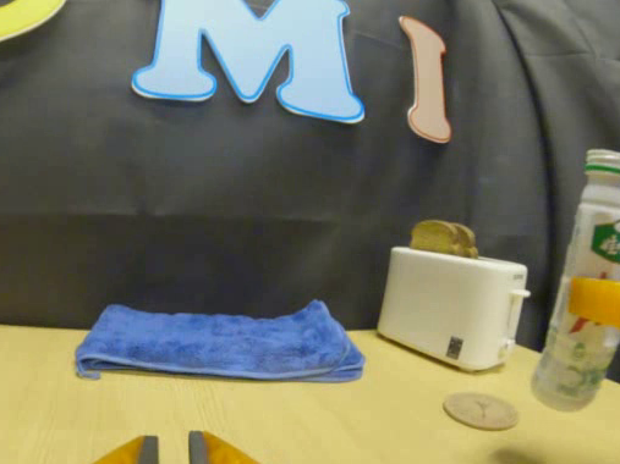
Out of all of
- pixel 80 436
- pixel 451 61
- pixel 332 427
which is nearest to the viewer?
pixel 80 436

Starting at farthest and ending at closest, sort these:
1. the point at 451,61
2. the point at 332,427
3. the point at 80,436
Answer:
the point at 451,61 > the point at 332,427 > the point at 80,436

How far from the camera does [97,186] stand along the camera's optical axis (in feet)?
1.505

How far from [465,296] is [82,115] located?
588mm

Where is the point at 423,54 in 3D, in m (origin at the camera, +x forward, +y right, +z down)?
(0.734, 0.278, -0.420)

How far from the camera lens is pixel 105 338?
390mm

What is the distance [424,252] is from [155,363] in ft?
1.408

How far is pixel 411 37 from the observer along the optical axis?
2.367 feet

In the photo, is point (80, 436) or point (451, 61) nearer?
point (80, 436)

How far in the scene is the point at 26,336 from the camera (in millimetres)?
397

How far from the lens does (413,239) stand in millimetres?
632

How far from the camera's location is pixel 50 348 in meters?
0.381

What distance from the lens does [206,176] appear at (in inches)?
20.73

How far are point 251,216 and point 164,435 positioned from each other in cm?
36.8

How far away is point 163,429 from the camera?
10.61 inches

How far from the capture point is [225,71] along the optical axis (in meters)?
0.537

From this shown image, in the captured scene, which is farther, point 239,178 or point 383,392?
point 239,178

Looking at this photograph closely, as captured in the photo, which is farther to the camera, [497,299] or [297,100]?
[297,100]

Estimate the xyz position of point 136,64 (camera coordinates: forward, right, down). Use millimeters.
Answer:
(477, -223, -285)

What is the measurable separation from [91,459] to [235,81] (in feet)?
1.854

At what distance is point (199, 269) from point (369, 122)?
1.318ft

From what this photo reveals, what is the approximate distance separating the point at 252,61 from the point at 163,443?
0.581 metres

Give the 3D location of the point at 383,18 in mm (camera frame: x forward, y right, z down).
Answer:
(689, 197, -488)
